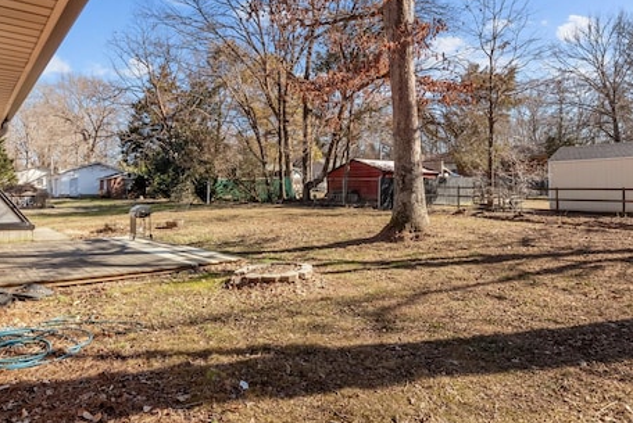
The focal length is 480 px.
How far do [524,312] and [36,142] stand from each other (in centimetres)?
5423

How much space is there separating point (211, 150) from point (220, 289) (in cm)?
2370

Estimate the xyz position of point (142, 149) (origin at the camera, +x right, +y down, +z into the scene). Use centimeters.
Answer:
(-1319, -470, 3582)

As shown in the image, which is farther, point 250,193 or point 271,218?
point 250,193

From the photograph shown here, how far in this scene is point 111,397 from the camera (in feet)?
10.4

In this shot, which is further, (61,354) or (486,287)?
(486,287)

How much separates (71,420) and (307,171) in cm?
2550

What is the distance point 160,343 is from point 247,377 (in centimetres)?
120

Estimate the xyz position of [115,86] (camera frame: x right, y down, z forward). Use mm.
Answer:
(-12629, -7828, 29929)

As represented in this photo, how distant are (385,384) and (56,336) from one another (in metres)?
3.22

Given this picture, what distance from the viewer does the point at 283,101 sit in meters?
26.3

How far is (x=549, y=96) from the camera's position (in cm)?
3427

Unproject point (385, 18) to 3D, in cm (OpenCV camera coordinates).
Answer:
(136, -384, 975)

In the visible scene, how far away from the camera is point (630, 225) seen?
11833mm

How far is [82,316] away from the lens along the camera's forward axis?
5.14m

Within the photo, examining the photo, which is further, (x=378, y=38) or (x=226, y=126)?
(x=226, y=126)

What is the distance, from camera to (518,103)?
24.4 metres

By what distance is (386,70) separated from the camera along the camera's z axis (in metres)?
11.9

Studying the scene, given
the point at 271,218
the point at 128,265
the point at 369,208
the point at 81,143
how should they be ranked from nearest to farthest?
1. the point at 128,265
2. the point at 271,218
3. the point at 369,208
4. the point at 81,143

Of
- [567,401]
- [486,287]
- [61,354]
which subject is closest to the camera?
[567,401]

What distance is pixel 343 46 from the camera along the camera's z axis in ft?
53.3

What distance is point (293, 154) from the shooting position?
92.4 ft

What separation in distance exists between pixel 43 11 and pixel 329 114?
21.6 m
